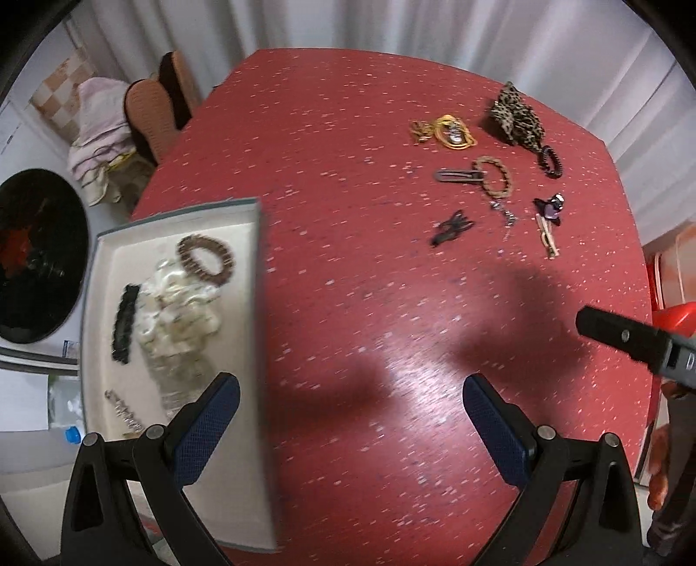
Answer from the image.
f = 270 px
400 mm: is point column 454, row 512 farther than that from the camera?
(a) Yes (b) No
b
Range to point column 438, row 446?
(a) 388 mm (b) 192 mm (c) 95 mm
b
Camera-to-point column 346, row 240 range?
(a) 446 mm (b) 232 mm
b
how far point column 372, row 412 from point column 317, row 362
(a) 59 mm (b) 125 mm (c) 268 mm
a
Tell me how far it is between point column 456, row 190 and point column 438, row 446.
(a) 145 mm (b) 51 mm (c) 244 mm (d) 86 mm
c
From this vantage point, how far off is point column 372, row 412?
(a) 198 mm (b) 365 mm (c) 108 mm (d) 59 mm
a
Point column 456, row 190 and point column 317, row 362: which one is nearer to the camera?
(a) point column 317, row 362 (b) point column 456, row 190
a
